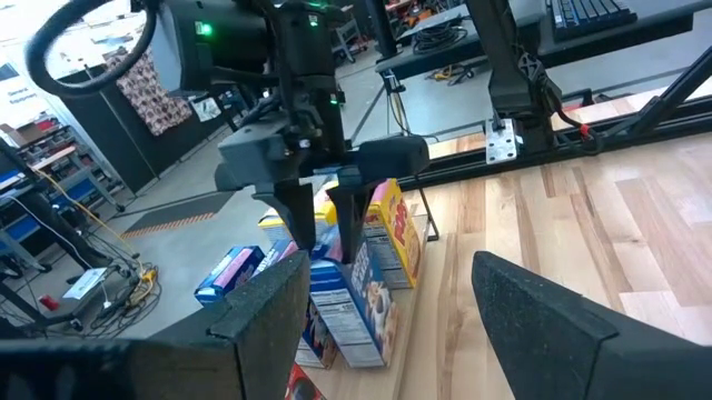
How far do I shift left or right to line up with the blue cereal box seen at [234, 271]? 5.5 inches to the left.
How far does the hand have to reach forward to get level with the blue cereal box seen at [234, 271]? 8.9 inches.
